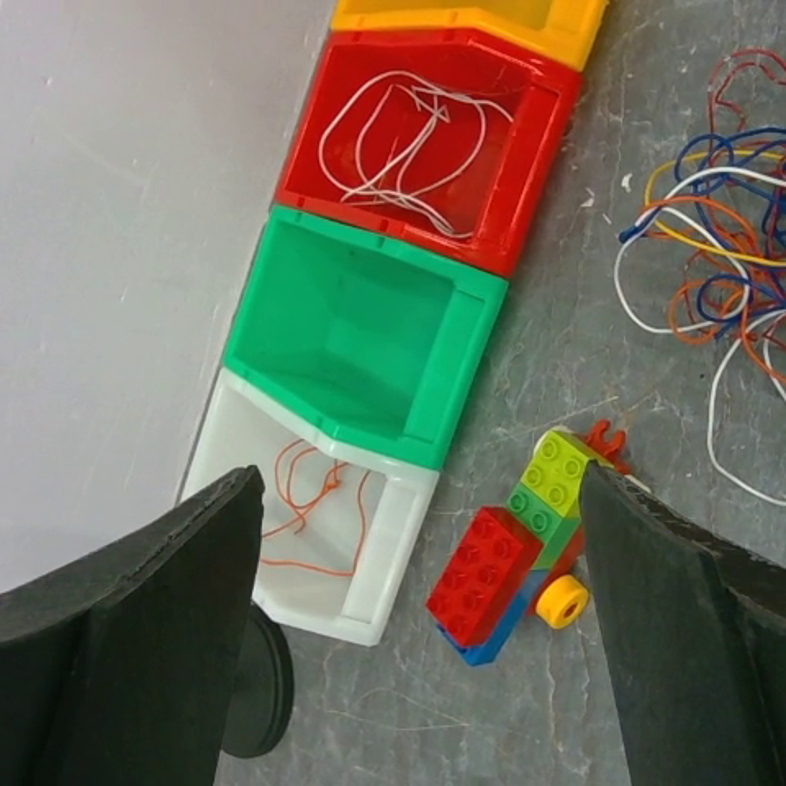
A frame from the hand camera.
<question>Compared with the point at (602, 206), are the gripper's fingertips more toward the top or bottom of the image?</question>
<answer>bottom</answer>
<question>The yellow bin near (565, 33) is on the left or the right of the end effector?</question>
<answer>right</answer>
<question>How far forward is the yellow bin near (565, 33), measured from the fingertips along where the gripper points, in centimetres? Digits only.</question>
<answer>31.9</answer>
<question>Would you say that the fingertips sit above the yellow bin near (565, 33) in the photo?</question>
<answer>no</answer>
